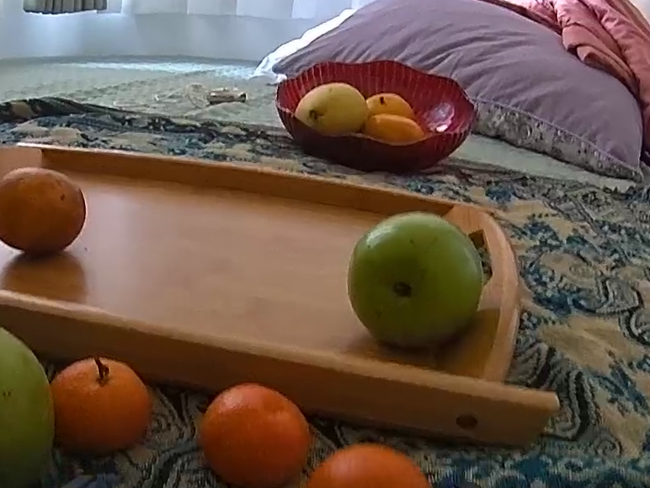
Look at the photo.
Q: If the aim is to nudge the orange at pixel (36, 211) so it ends up further from the green apple at pixel (415, 278), should the gripper contact the orange at pixel (36, 211) on its left or right side from the camera's perspective?
Options: right | left
A: right
Q: If the green apple at pixel (415, 278) stays put and the orange at pixel (36, 211) is nudged so they separate, which way is the orange at pixel (36, 211) nudged, left or right, as the camera sees it?
Options: right | left
A: left
